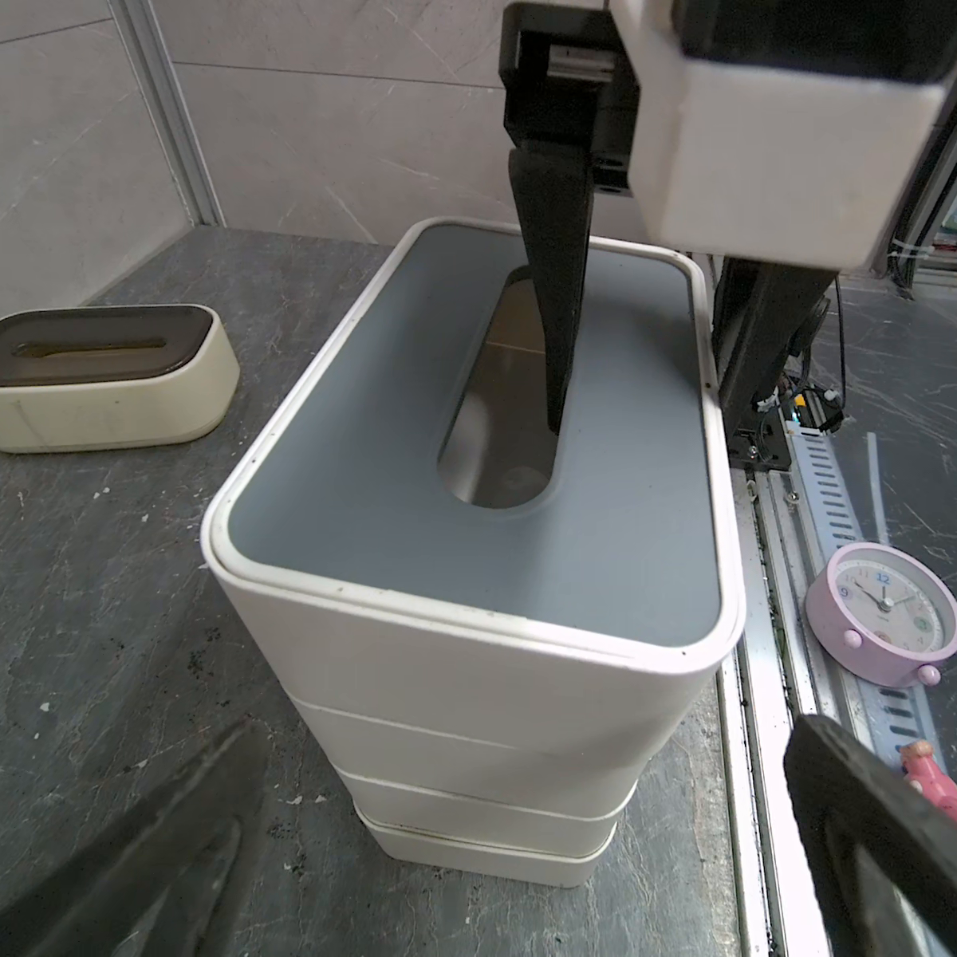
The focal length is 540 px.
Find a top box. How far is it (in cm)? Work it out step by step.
Pixel: (471, 531)
Opposite edges: (286, 397), (717, 668)
Size in pixels = √((717 − 286)² + (668 − 397)²) = 509 px
Real size ≈ 12.2 cm
Depth = focal length × real size / size in pixels = 540 × 12.2 / 509 = 12.9 cm
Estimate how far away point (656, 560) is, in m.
0.119
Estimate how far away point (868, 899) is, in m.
0.081
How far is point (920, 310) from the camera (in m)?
0.683
